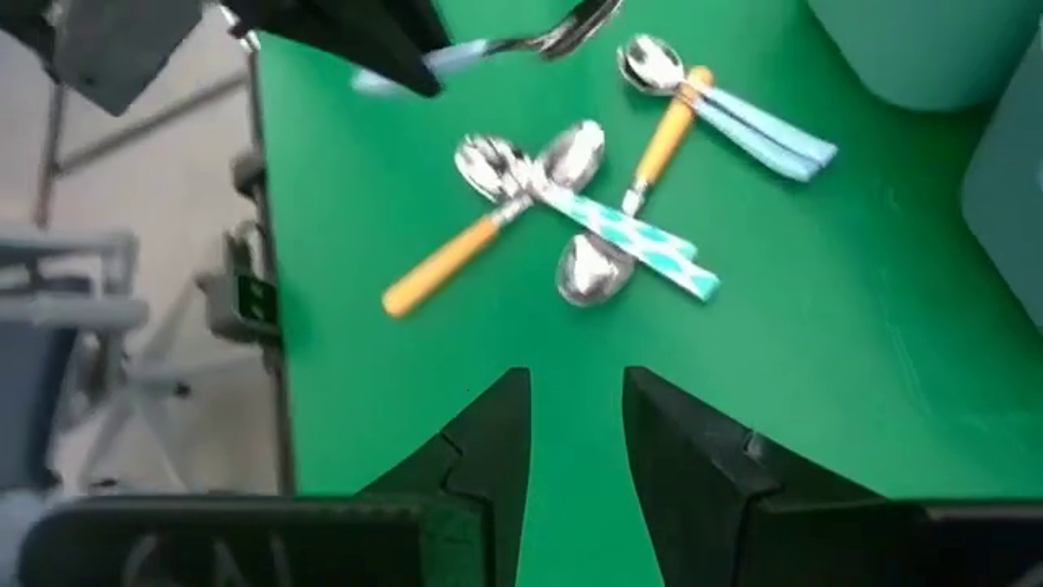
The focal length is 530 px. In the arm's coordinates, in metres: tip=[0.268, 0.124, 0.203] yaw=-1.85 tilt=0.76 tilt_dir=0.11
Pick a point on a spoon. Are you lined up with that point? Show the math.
Spoon: at (794, 154)
Going straight down, the gripper lands at: (673, 446)
Gap right in the image ≈ 0.086 m
Gap up in the image ≈ 0.168 m
Image right, in the arm's axes = (cos(yaw), sin(yaw)) = (cos(-1.85), sin(-1.85)) = (-0.276, -0.961)
Image up, in the arm's axes = (-sin(yaw), cos(yaw)) = (0.961, -0.276)
Move = gap right × image right + gap up × image up = 0.086 × (-0.276, -0.961) + 0.168 × (0.961, -0.276) = (0.138, -0.129) m
New position = tip + move = (0.268, 0.124) + (0.138, -0.129) = (0.406, -0.005) m
Distance to move = √(0.138² + (-0.129)²) = 0.189 m
Lined up (within 0.02 m)? 0.189 ≥ 0.02, so no
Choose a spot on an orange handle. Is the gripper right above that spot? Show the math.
Orange handle: at (447, 260)
Going straight down, the gripper lands at: (673, 446)
Gap right in the image ≈ -0.140 m
Gap up in the image ≈ 0.127 m
Image right, in the arm's axes = (cos(yaw), sin(yaw)) = (cos(-1.85), sin(-1.85)) = (-0.276, -0.961)
Image up, in the arm's axes = (-sin(yaw), cos(yaw)) = (0.961, -0.276)
Move = gap right × image right + gap up × image up = -0.140 × (-0.276, -0.961) + 0.127 × (0.961, -0.276) = (0.161, 0.099) m
New position = tip + move = (0.268, 0.124) + (0.161, 0.099) = (0.429, 0.223) m
Distance to move = √(0.161² + 0.099²) = 0.189 m
Lined up (within 0.02 m)? 0.189 ≥ 0.02, so no
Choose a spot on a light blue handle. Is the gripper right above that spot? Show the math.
Light blue handle: at (453, 57)
Going straight down, the gripper lands at: (673, 446)
Gap right in the image ≈ -0.060 m
Gap up in the image ≈ 0.147 m
Image right, in the arm's axes = (cos(yaw), sin(yaw)) = (cos(-1.85), sin(-1.85)) = (-0.276, -0.961)
Image up, in the arm's axes = (-sin(yaw), cos(yaw)) = (0.961, -0.276)
Move = gap right × image right + gap up × image up = -0.060 × (-0.276, -0.961) + 0.147 × (0.961, -0.276) = (0.158, 0.017) m
New position = tip + move = (0.268, 0.124) + (0.158, 0.017) = (0.426, 0.141) m
Distance to move = √(0.158² + 0.017²) = 0.159 m
Lined up (within 0.02 m)? 0.159 ≥ 0.02, so no
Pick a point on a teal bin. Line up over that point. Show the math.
Teal bin: at (932, 51)
Going straight down, the gripper lands at: (673, 446)
Gap right in the image ≈ 0.147 m
Gap up in the image ≈ 0.185 m
Image right, in the arm's axes = (cos(yaw), sin(yaw)) = (cos(-1.85), sin(-1.85)) = (-0.276, -0.961)
Image up, in the arm's axes = (-sin(yaw), cos(yaw)) = (0.961, -0.276)
Move = gap right × image right + gap up × image up = 0.147 × (-0.276, -0.961) + 0.185 × (0.961, -0.276) = (0.137, -0.192) m
New position = tip + move = (0.268, 0.124) + (0.137, -0.192) = (0.405, -0.068) m
Distance to move = √(0.137² + (-0.192)²) = 0.236 m
Lined up before moving (within 0.02 m)? 0.236 ≥ 0.02, so no
